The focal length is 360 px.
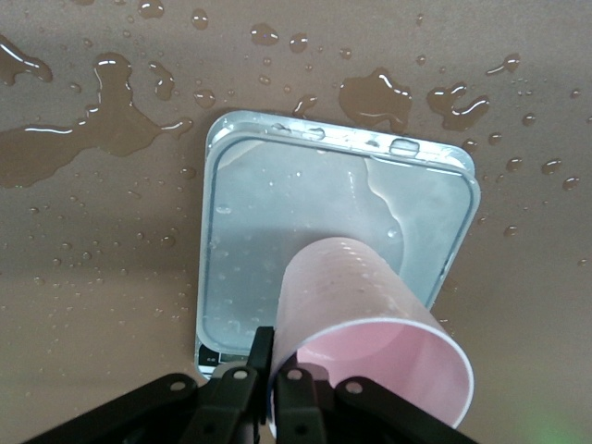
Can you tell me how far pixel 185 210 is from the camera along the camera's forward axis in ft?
0.736

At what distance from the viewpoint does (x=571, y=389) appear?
0.326 m

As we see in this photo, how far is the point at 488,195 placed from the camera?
22.7 cm

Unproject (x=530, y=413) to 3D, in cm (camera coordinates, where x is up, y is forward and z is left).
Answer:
(-18.1, 34.2, -22.3)

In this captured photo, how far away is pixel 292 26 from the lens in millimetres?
178

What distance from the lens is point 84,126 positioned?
0.197 metres

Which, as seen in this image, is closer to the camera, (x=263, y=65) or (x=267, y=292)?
(x=263, y=65)

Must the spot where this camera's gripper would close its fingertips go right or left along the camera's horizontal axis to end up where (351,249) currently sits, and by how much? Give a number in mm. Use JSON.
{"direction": "right", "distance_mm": 36}

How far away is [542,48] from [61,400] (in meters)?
0.428

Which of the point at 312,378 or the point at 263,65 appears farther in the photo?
the point at 263,65

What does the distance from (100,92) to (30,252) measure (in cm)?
12.3

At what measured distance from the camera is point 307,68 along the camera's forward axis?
188mm

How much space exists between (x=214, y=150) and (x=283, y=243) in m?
0.060

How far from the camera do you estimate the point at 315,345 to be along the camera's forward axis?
0.191 metres

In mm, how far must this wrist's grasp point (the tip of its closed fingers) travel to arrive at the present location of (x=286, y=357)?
41

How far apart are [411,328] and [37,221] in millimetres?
231

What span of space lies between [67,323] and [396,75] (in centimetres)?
28.1

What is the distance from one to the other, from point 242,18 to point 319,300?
141 mm

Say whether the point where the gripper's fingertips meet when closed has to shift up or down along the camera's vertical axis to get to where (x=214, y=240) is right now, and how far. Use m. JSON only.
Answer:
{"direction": "up", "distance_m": 0.055}

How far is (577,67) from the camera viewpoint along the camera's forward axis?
19.2cm

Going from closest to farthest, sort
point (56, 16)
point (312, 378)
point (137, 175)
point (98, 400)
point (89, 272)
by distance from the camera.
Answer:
point (312, 378)
point (56, 16)
point (137, 175)
point (89, 272)
point (98, 400)

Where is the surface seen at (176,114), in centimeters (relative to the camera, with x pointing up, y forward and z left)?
(6.1, 19.6, 6.7)

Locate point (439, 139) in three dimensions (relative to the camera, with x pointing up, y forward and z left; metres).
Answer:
(0.051, 0.208, -0.082)

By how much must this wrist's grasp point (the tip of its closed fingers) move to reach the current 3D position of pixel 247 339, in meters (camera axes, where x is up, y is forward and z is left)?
(-0.010, 0.064, 0.022)

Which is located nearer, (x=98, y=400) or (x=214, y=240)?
(x=214, y=240)

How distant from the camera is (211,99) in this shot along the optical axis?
0.193m

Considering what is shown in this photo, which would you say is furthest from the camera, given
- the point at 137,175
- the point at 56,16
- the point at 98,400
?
the point at 98,400
